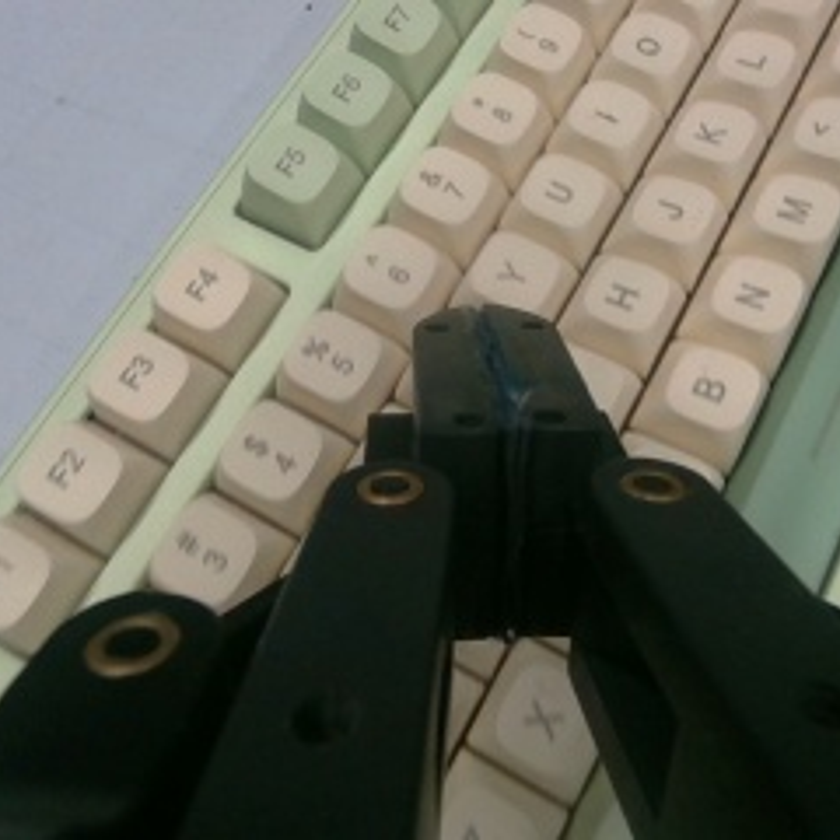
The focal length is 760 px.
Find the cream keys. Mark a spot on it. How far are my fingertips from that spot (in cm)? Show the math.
Where the fingertips would meet: at (471, 388), depth ≈ 10.8 cm
Cream keys: at (519, 267), depth ≈ 13.2 cm
Ahead = object depth - fingertip depth = 13.2 - 10.8 = 2.4 cm
Right of the fingertips ≈ 0.9 cm
Down from the fingertips ≈ -2.2 cm
Total distance = sqrt(ahead^2 + right^2 + down^2) = sqrt(2.4^2 + 0.9^2 + (-2.2)^2) = 3.4 cm
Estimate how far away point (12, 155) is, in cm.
20.3
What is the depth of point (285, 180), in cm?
13.7
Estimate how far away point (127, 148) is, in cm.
19.8
